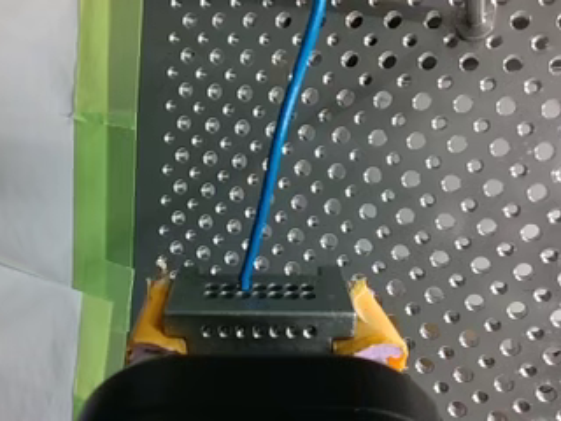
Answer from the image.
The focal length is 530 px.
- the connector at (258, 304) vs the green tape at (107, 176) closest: The connector
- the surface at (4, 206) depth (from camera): 38.7 centimeters
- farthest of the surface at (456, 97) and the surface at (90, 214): The surface at (90, 214)
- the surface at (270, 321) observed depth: 11.6 centimeters
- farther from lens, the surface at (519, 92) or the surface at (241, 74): The surface at (241, 74)
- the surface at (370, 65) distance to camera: 28.6 centimeters
